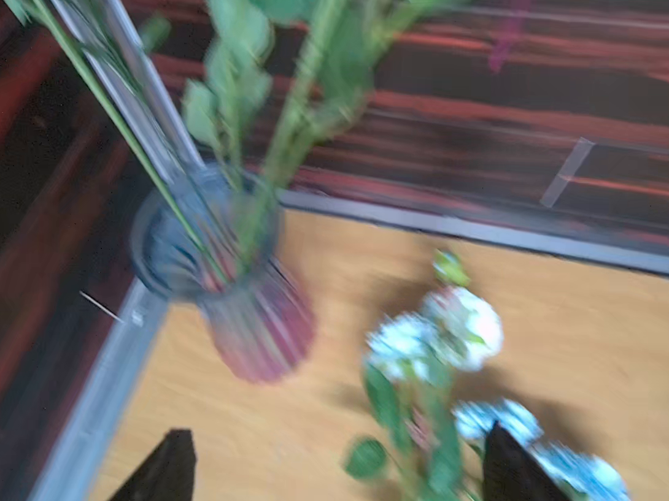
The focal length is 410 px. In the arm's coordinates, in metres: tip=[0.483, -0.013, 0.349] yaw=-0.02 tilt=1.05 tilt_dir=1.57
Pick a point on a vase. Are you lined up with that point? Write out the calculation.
Vase: at (216, 245)
Where the gripper would land, going straight down: (342, 490)
Gap right in the picture: about -0.083 m
Gap up in the picture: about 0.133 m
Picture right, in the arm's axes = (cos(yaw), sin(yaw)) = (cos(-0.02), sin(-0.02)) = (1.000, -0.020)
Picture up, in the arm's axes = (-sin(yaw), cos(yaw)) = (0.020, 1.000)
Move = gap right * picture right + gap up * picture up = -0.083 * (1.000, -0.020) + 0.133 * (0.020, 1.000) = (-0.080, 0.135) m
Target = tip + move = (0.483, -0.013) + (-0.080, 0.135) = (0.403, 0.122) m
Length of the move = sqrt((-0.080)^2 + 0.135^2) = 0.157 m
Lined up (within 0.02 m)? 0.157 >= 0.02, so no
